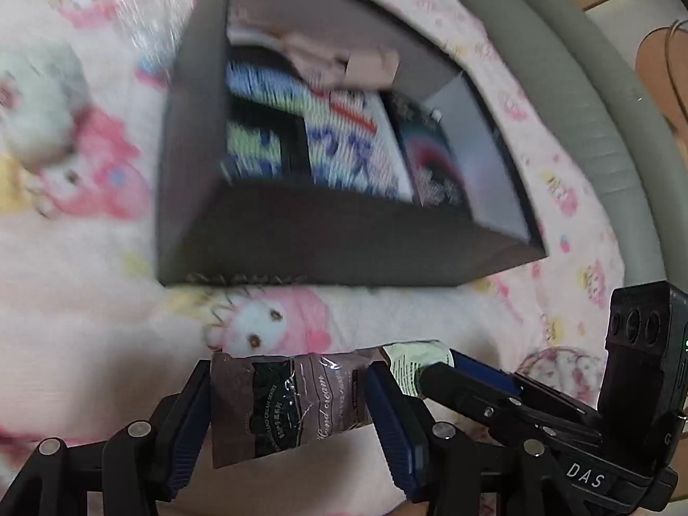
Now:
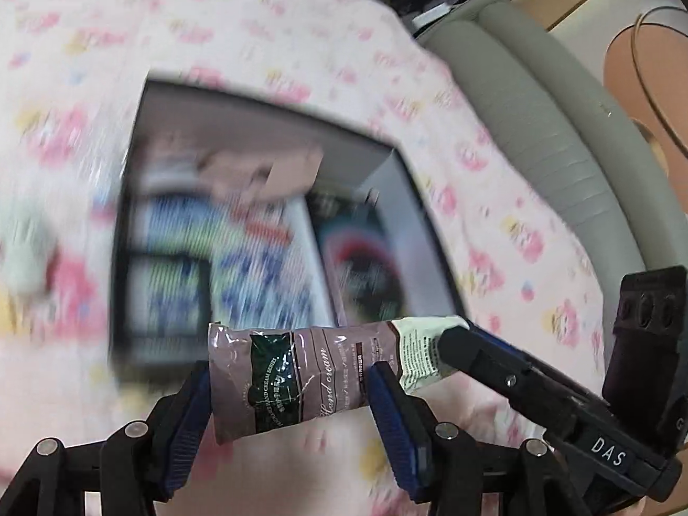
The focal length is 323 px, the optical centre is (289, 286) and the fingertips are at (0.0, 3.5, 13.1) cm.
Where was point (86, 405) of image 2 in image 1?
[114, 308]
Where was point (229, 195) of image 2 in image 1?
[309, 72]
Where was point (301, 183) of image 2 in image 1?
[381, 80]
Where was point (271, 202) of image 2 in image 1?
[352, 90]
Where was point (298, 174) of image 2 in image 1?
[377, 71]
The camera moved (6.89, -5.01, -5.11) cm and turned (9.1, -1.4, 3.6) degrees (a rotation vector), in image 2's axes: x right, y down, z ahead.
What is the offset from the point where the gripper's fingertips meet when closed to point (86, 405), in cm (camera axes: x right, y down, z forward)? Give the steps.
Same point in image 1: (114, 308)
Lens distortion: too large to triangulate
Estimated depth ≈ 19.7 cm
Right of the camera ≈ -15.4 cm
Down from the camera ≈ 9.0 cm
From the fingertips = (right, down, depth) − fingertips = (-15.4, 9.0, 19.7) − (0.0, 3.5, 13.1) = (-15.4, 5.5, 6.6) cm
Would closing now pinch that exact spot? no
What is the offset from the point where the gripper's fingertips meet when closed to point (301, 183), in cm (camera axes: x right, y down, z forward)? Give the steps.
Same point in image 1: (381, 80)
Lens distortion: too large to triangulate
Estimated depth ≈ 33.0 cm
Right of the camera ≈ 1.3 cm
Down from the camera ≈ -10.9 cm
From the fingertips = (right, down, depth) − fingertips = (1.3, -10.9, 33.0) − (0.0, 3.5, 13.1) = (1.3, -14.4, 19.9) cm
Would closing now pinch that exact spot? no
